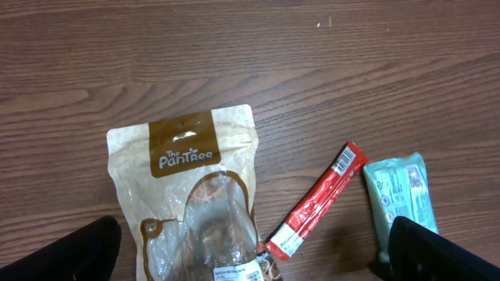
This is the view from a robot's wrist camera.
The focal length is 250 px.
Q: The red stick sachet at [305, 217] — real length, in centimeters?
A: 15.8 centimeters
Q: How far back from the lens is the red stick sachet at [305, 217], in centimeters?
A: 28.6 centimeters
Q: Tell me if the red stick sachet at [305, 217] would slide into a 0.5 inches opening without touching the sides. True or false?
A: false
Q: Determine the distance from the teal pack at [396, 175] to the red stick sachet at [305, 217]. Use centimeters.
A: 12.1 centimeters
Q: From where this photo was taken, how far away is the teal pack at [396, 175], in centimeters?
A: 29.8 centimeters
